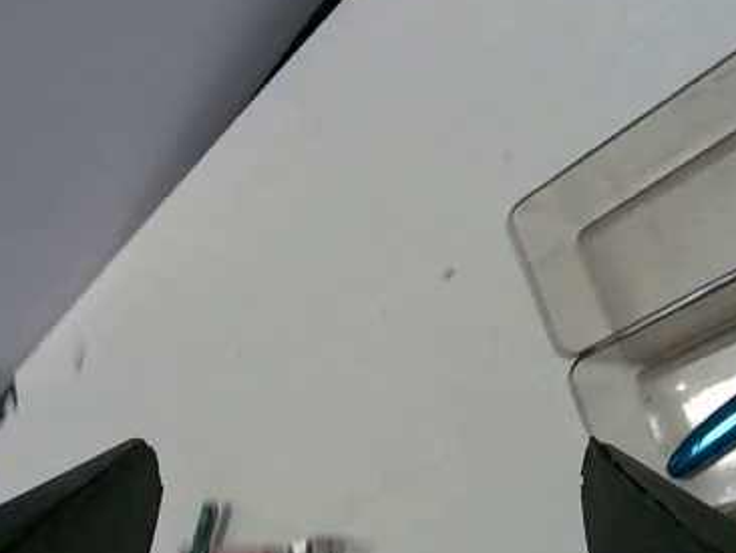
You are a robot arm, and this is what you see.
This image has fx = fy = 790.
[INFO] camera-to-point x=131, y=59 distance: 0.581 m.
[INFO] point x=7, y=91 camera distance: 0.572 m.
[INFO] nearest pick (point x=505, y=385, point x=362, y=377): Point x=505, y=385.
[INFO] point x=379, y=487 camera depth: 0.485 m.
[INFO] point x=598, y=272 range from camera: 0.395 m.
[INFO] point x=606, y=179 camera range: 0.396 m.
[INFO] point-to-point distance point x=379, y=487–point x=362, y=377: 0.071 m.
